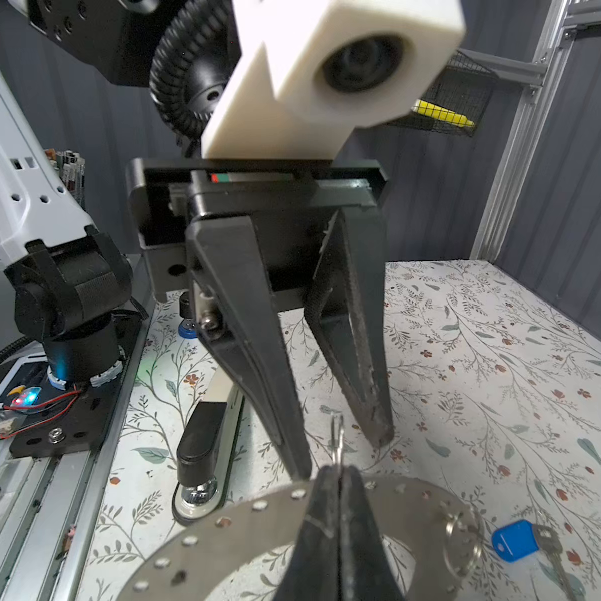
which way in the cam pic up or down so the jaws face the blue tag at 513,539
A. up
B. down
Answer:
B
If I wanted my jaws lined up with the blue tag at 513,539, how far would I slide sideways?
A. right 14.9 cm
B. left 14.9 cm
Answer:
A
Still short of the blue tag at 513,539 after the jaws advance 20 cm straight ahead?
A. Yes
B. No
Answer:
B
